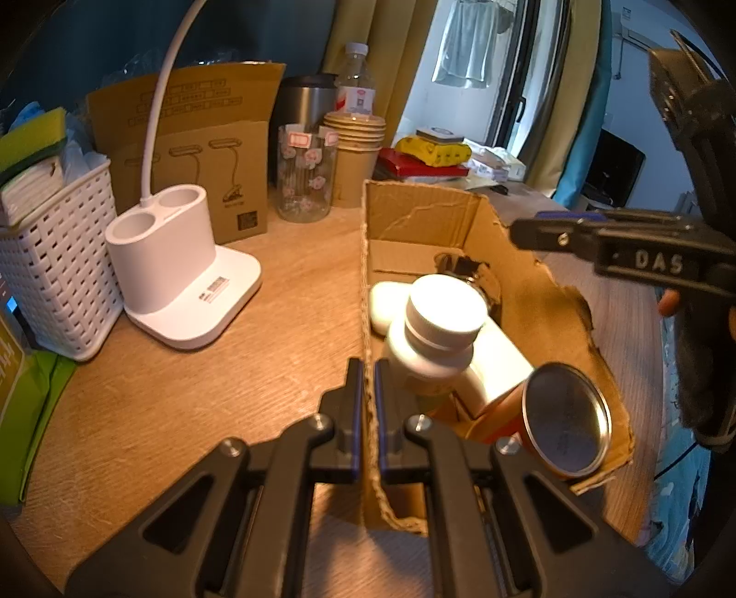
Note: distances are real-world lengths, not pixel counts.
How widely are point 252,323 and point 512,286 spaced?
20.1 centimetres

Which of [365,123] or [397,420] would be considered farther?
[365,123]

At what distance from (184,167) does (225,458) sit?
0.747ft

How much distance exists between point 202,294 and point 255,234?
0.111m

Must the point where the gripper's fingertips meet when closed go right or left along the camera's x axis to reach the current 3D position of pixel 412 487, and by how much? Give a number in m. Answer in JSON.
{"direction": "right", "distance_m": 0.024}

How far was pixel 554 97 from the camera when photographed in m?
0.764

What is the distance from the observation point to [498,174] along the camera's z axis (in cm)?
55.2

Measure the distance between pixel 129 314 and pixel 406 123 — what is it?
261.5 cm

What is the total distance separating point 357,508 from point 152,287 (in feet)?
0.609

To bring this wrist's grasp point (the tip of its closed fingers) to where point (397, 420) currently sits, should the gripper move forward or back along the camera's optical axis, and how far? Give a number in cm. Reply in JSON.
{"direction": "back", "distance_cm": 4.9}

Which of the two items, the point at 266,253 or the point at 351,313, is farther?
the point at 266,253

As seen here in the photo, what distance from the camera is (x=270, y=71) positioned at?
0.158 meters

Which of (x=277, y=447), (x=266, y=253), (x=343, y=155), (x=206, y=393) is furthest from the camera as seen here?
(x=343, y=155)

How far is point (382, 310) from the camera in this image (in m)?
0.188

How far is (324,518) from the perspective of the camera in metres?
0.105

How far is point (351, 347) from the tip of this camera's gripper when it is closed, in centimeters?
5.9

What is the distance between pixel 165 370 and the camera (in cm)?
14.5

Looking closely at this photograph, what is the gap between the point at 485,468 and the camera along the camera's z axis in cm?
6.4

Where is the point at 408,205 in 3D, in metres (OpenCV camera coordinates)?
(0.042, -0.091, 0.267)

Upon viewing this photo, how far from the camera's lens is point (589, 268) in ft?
1.134

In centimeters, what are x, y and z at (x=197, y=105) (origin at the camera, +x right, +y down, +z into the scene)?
(-13.0, -14.7, 15.0)

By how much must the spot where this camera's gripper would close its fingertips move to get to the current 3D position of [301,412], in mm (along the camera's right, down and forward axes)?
(-36, 31, 18)

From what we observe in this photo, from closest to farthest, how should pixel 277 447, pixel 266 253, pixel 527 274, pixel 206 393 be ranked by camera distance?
pixel 277 447
pixel 206 393
pixel 527 274
pixel 266 253

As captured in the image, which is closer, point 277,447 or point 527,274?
point 277,447

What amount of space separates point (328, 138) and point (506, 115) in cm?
108.1

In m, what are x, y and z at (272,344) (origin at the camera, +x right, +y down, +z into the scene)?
(-0.063, 0.032, 0.180)

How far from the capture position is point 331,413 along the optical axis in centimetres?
8.7
